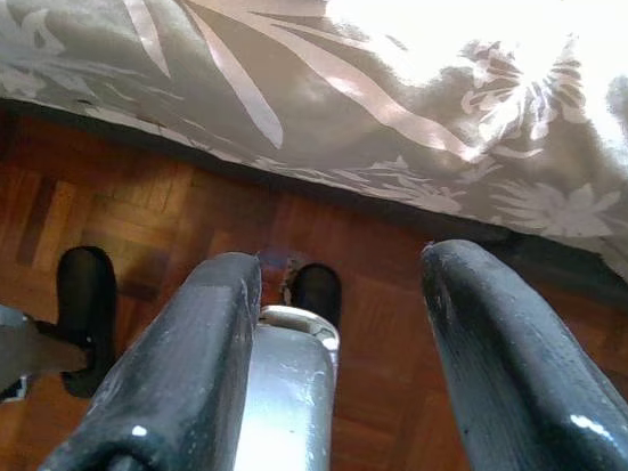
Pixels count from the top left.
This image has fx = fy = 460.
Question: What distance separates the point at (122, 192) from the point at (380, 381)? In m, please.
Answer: Somewhere around 0.474 m.

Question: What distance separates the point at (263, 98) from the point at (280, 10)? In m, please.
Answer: Somewhere around 0.045 m.

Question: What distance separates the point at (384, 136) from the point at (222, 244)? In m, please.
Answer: Somewhere around 0.459 m.

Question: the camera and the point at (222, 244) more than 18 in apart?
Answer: yes

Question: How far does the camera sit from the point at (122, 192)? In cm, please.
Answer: Its depth is about 67.8 cm.

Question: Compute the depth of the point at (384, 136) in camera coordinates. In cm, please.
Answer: About 25.7 cm from the camera.

